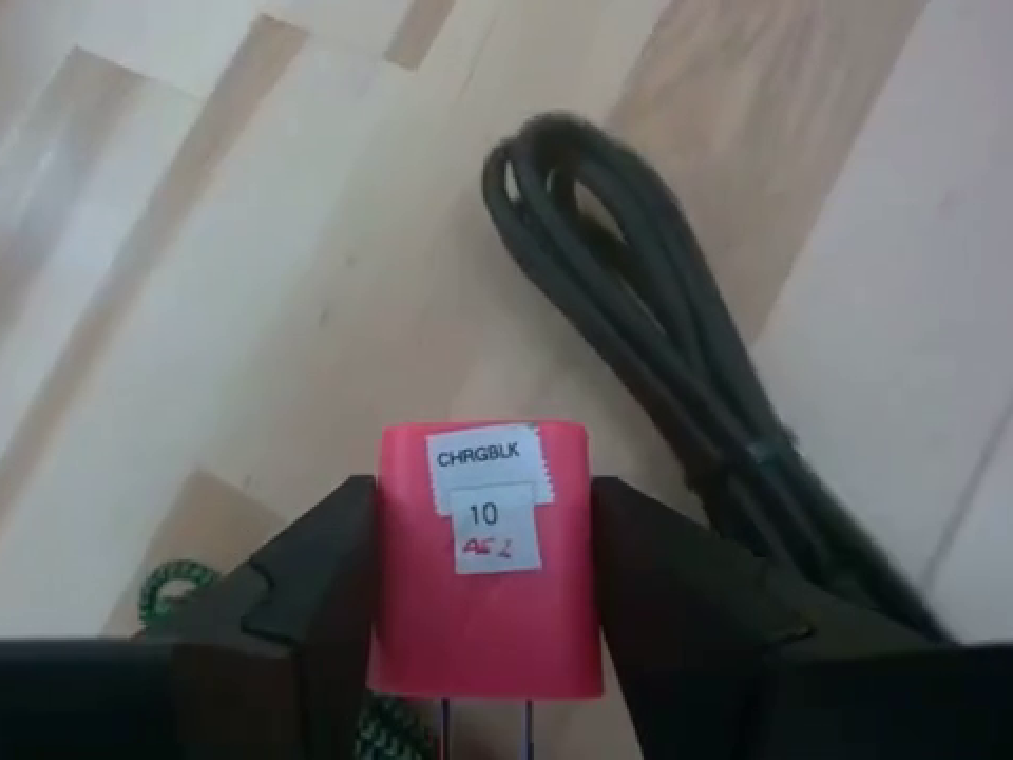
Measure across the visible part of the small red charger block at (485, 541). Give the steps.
Physical size ≈ 3.6 cm
Edge pixels: (485, 423), (485, 697)
Apparent size = 697 - 423 = 274 px
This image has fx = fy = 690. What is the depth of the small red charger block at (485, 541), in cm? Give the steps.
Distance from the camera = focal length × physical size / apparent size = 690 × 3.6 / 274 = 9.1 cm
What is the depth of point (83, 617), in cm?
14.6
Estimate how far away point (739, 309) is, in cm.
13.4
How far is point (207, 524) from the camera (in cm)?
14.5
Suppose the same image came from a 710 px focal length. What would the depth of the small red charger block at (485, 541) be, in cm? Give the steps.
Distance from the camera = focal length × physical size / apparent size = 710 × 3.6 / 274 = 9.3 cm
